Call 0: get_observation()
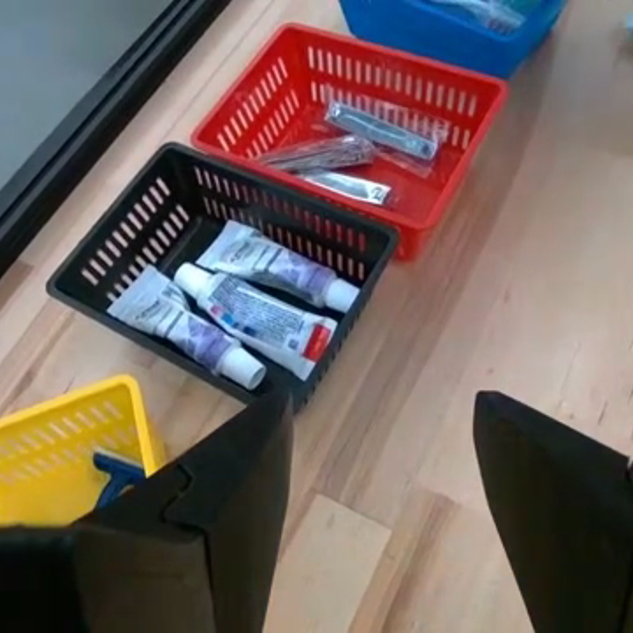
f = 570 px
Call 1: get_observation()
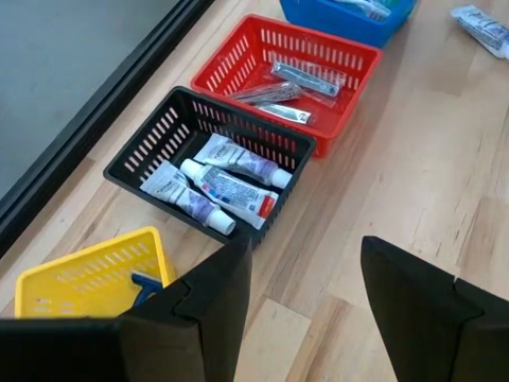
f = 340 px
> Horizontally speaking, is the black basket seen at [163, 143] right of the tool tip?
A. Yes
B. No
B. No
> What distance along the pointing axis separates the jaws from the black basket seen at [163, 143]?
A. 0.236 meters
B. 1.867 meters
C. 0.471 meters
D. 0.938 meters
A. 0.236 meters
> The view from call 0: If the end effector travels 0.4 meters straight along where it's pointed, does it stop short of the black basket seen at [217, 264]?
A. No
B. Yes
A. No
